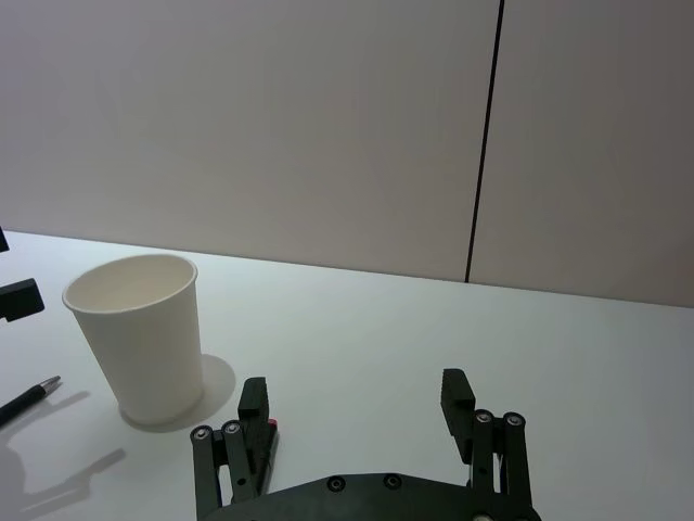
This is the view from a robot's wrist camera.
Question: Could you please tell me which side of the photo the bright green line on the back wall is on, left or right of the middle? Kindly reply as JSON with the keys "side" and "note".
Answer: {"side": "right", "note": "The line on the back wall is black, not bright green."}

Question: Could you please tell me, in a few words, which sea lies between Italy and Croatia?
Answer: The Adriatic Sea

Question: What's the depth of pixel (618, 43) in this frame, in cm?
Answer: 37.5 centimeters

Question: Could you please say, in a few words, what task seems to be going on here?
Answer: Robot grippers handling pens near a cup

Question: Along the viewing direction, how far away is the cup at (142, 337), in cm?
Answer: 27.8 centimeters

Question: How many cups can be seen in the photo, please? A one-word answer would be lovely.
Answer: One

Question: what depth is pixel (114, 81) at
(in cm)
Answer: 51.3 centimeters

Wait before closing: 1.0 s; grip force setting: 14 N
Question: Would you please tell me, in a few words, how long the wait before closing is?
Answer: 1.0 s

